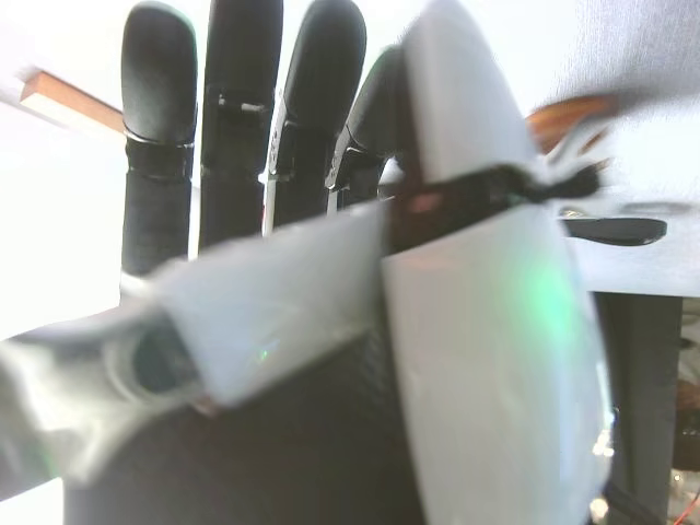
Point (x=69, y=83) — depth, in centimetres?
19.3
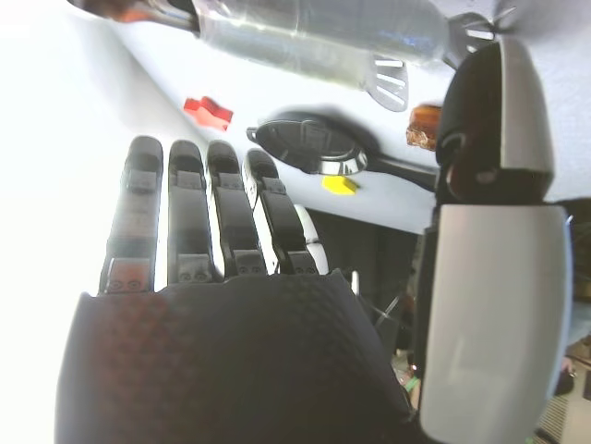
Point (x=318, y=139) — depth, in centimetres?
39.6
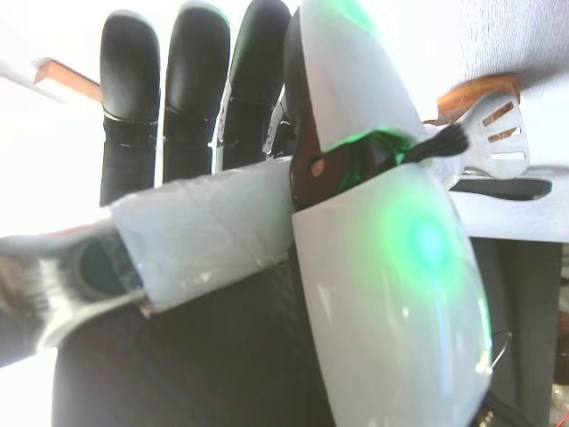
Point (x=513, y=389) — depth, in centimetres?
83.9
